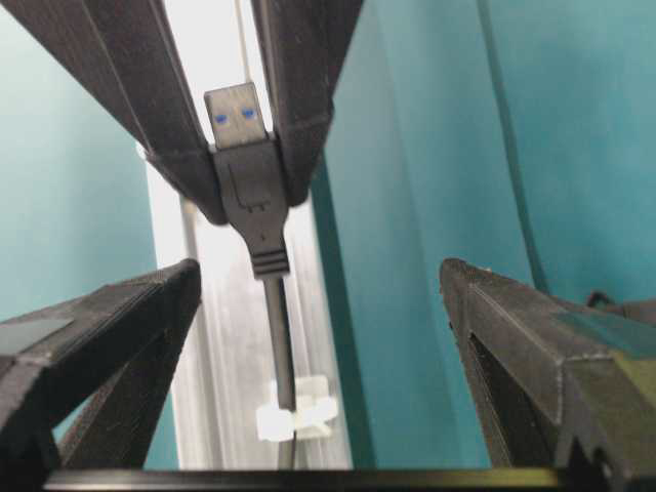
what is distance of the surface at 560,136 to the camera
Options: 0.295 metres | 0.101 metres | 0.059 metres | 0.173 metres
0.295 metres
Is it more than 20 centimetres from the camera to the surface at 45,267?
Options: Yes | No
Yes
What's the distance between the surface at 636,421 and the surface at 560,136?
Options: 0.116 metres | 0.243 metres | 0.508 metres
0.243 metres
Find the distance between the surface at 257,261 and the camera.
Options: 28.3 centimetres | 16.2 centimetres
16.2 centimetres
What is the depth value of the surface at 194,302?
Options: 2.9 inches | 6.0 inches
6.0 inches
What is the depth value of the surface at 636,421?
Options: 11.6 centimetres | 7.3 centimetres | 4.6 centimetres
7.3 centimetres
